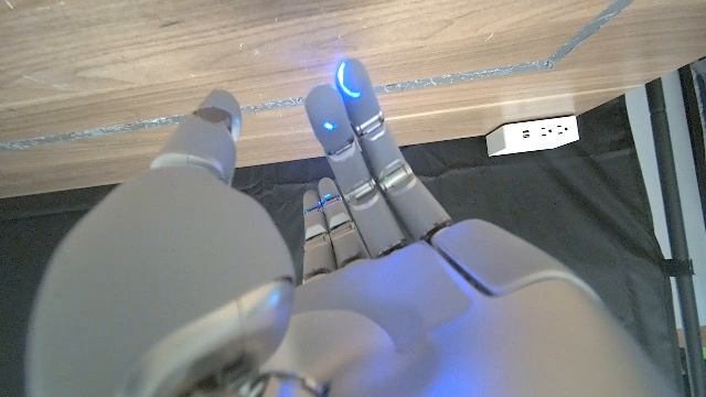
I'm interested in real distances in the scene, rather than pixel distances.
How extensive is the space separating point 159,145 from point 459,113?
47.6 centimetres

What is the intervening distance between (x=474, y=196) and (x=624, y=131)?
28.7 cm

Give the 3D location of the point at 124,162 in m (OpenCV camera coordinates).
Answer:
(-0.400, -0.069, 0.441)

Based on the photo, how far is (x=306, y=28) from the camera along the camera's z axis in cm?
19.0

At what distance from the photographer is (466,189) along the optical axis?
534 millimetres

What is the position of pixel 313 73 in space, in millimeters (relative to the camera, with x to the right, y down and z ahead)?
(-34, -121, 248)

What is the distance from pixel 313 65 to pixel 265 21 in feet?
0.206

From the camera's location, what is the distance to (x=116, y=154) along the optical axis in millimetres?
400

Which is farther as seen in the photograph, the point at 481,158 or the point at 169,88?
the point at 481,158

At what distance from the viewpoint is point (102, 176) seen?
20.19 inches

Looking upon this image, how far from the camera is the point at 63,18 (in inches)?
6.29

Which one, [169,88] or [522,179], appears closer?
[169,88]

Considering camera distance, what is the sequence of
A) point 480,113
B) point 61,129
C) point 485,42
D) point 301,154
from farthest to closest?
point 301,154
point 480,113
point 61,129
point 485,42

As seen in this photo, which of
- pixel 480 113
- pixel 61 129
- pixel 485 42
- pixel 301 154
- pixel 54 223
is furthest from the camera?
pixel 54 223

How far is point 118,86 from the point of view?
0.763 ft

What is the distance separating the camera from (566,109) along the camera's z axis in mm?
439

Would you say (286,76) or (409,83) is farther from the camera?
(409,83)

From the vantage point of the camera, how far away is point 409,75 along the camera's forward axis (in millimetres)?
273

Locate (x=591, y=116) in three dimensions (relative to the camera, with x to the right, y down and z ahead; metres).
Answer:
(0.483, -0.160, 0.488)

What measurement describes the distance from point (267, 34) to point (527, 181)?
0.558m

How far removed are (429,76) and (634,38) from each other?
0.664 ft

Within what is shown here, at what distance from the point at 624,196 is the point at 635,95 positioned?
6.74 inches

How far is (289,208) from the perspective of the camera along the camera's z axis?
554 millimetres
